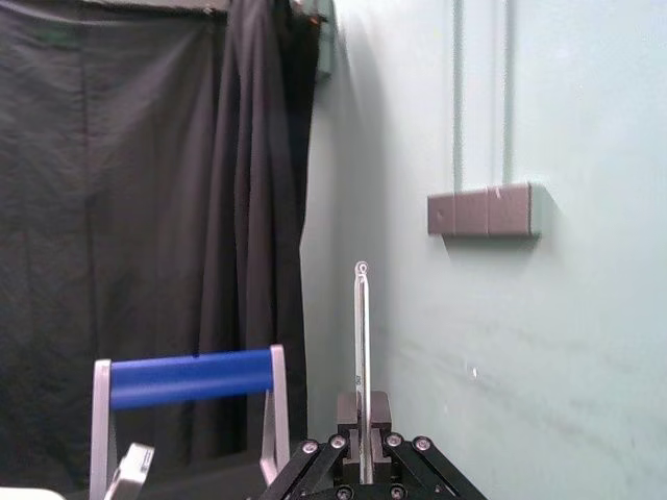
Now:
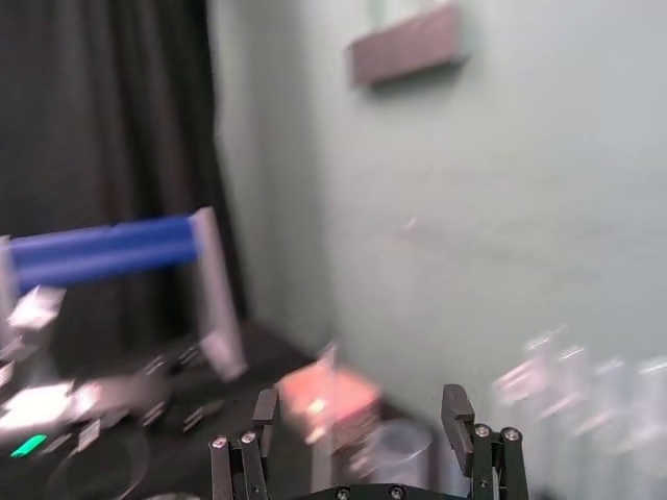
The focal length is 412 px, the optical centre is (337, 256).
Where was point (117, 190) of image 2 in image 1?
[203, 294]
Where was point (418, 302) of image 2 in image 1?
[477, 456]
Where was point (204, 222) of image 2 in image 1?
[278, 356]
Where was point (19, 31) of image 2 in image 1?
[155, 159]
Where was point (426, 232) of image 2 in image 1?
[490, 386]
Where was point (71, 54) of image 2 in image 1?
[189, 178]
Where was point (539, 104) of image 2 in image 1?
[613, 293]
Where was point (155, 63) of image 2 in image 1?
[256, 196]
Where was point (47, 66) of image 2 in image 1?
[169, 185]
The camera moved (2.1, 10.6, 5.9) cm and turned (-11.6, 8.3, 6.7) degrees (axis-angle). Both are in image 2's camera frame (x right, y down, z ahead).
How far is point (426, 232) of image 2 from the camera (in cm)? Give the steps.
Match in image 1: (490, 386)
Lens distortion: small
Without the rotation = (490, 386) rotated by (11.6, -8.3, -6.7) degrees = (429, 282)
Disparity in y = 282 − 232 = 50 px
Pixels from centre = 282 − 256 = 26 px
Depth = (focal length × move down − pixels from centre × move ahead) ÷ disparity = (412 × 10.6 − 26 × 5.9) ÷ 50 = (4367.2 − 153.4) ÷ 50 = 4213.8 ÷ 50 = 84.3 cm
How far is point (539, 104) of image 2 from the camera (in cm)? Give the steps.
Match in image 1: (613, 293)
Lens distortion: small
Without the rotation = (613, 293) rotated by (11.6, -8.3, -6.7) degrees = (533, 183)
Disparity in y = 183 − 104 = 79 px
Pixels from centre = 183 − 256 = -73 px
Depth = (focal length × move down − pixels from centre × move ahead) ÷ disparity = (412 × 10.6 − (-73) × 5.9) ÷ 79 = (4367.2 − (-430.7)) ÷ 79 = 4797.9 ÷ 79 = 60.7 cm
